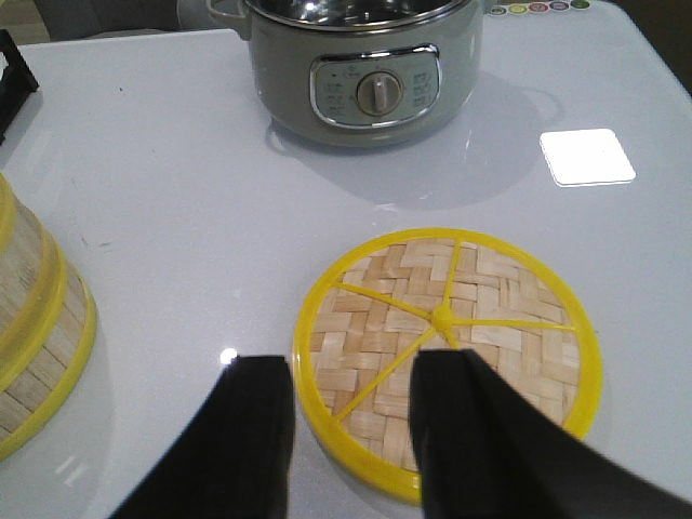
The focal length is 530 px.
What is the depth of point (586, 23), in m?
0.706
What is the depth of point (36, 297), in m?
0.370
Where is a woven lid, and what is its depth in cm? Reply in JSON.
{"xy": [424, 289], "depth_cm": 40.2}
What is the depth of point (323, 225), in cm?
50.1
